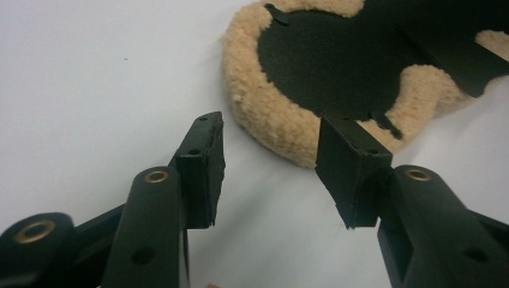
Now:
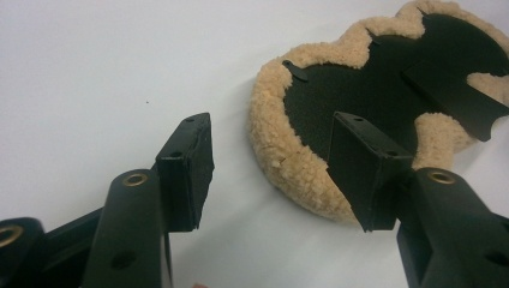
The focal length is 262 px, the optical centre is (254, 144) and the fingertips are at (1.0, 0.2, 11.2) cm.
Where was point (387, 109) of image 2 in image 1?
[373, 59]
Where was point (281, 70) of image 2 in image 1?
[260, 11]
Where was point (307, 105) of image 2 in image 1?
[286, 48]
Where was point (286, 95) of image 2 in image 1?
[261, 35]
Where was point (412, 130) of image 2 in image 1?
[395, 81]
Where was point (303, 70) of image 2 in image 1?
[285, 14]
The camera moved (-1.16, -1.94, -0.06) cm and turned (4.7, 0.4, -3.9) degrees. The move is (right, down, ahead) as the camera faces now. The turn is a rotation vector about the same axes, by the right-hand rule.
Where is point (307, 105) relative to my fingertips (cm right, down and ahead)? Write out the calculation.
Match in image 1: (286, 48)
Lens distortion: small
With the camera's turn undone = (286, 48) rotated by (-4.7, -0.4, 3.9) degrees = (289, 74)
Disparity in y = 74 - 105 = -31 px
Pixels from centre = 74 - 144 = -70 px
Depth = (focal length × move down - pixels from centre × move ahead) / disparity = (262 × (-1.94) - (-70) × (-0.06)) / (-31) = (-508.28 - 4.2) / (-31) = -512.48 / (-31) = 16.5 cm
Right of the camera = (x - centre x) × depth / focal length = (307 - 254) × 16.5 / 262 = 3.3 cm
Down from the camera = (y - centre y) × depth / focal length = (105 - 144) × 16.5 / 262 = -2.5 cm
From the fingertips = (right, down, depth) - fingertips = (3.3, -2.5, 16.5) - (1.0, 0.2, 11.2) = (2.3, -2.7, 5.3) cm
Between the fingers? no
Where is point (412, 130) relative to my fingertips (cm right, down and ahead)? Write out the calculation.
Match in image 1: (395, 81)
Lens distortion: small
With the camera's turn undone = (395, 81) rotated by (-4.7, -0.4, 3.9) degrees = (394, 113)
Disparity in x = 394 - 412 = -18 px
Pixels from centre = 394 - 254 = 140 px
Depth = (focal length × move right - pixels from centre × move ahead) / disparity = (262 × (-1.16) - 140 × (-0.06)) / (-18) = (-303.92 - (-8.4)) / (-18) = -295.52 / (-18) = 16.4 cm
Right of the camera = (x - centre x) × depth / focal length = (412 - 254) × 16.4 / 262 = 9.9 cm
Down from the camera = (y - centre y) × depth / focal length = (130 - 144) × 16.4 / 262 = -0.9 cm
From the fingertips = (right, down, depth) - fingertips = (9.9, -0.9, 16.4) - (1.0, 0.2, 11.2) = (8.9, -1.1, 5.2) cm
Between the fingers? no
